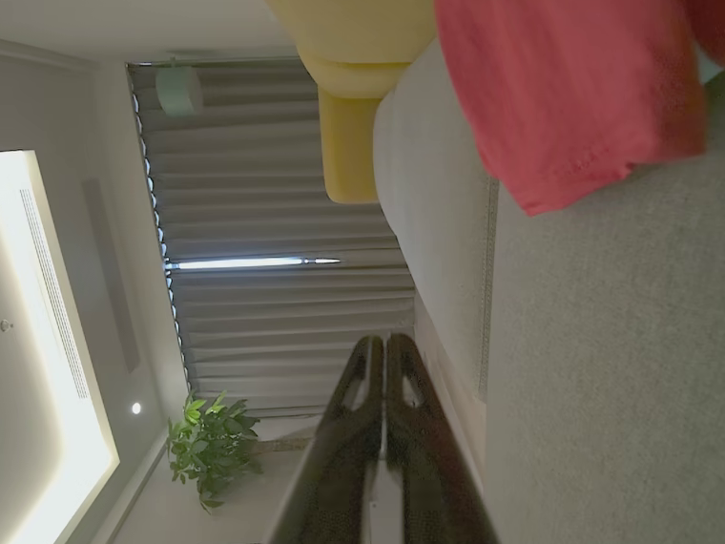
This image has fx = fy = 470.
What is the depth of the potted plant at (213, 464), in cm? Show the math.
Physical size ≈ 72.5 cm
Edge pixels: (209, 405), (217, 506)
Size in pixels = √((217 − 209)² + (506 − 405)²) = 101 px
Distance = focal length × physical size / size in pixels = 470 × 72.5 / 101 = 337.4 cm
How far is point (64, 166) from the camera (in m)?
2.952
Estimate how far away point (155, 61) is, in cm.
323.6
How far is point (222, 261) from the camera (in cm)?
375.8
